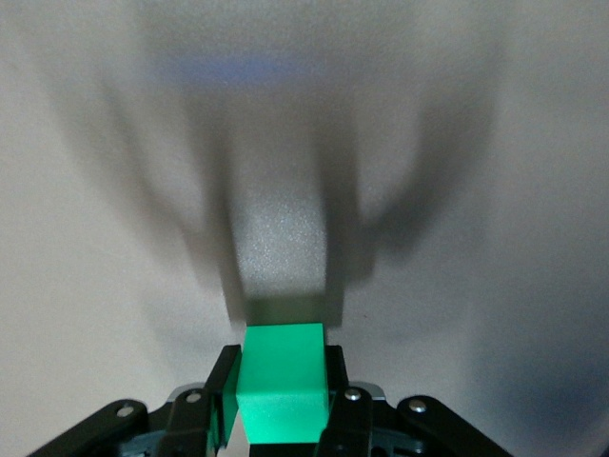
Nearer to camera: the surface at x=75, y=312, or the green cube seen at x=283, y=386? the green cube seen at x=283, y=386
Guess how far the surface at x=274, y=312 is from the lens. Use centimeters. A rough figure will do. approx. 17 centimeters
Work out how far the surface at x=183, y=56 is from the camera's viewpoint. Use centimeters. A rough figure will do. approx. 11 centimeters
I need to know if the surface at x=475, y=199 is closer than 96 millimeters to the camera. no
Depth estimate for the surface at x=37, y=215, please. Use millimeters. approx. 143 millimeters
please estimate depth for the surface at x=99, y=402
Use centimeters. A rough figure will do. approx. 21 centimeters
